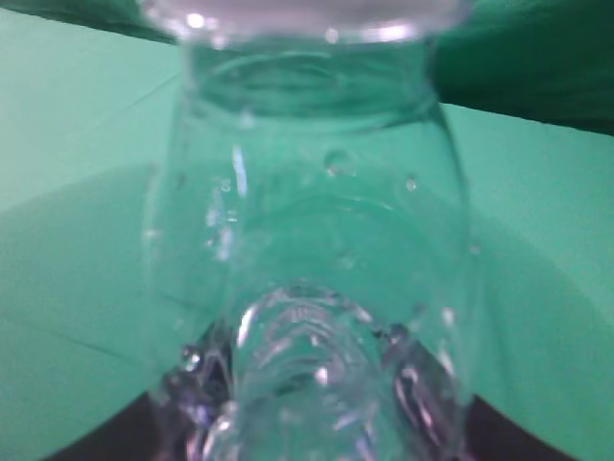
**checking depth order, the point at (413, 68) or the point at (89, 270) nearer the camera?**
The point at (89, 270)

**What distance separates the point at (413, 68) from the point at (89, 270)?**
12.8 inches

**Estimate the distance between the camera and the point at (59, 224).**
11.1 inches

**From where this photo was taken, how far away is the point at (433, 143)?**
14.6 inches

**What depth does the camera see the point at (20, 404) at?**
7.7 inches

